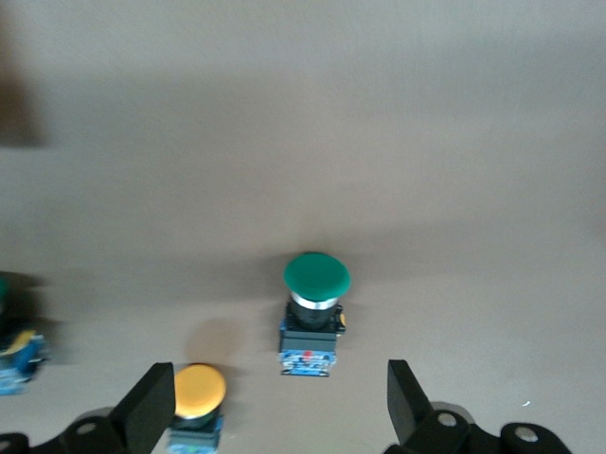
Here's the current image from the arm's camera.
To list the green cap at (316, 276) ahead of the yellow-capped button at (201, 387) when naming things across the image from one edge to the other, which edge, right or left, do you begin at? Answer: right
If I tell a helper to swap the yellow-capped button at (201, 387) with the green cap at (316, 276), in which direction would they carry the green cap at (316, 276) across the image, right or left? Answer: left
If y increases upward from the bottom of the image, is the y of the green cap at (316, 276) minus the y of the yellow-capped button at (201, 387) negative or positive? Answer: positive
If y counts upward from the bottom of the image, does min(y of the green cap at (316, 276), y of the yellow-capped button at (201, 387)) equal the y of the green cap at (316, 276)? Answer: no
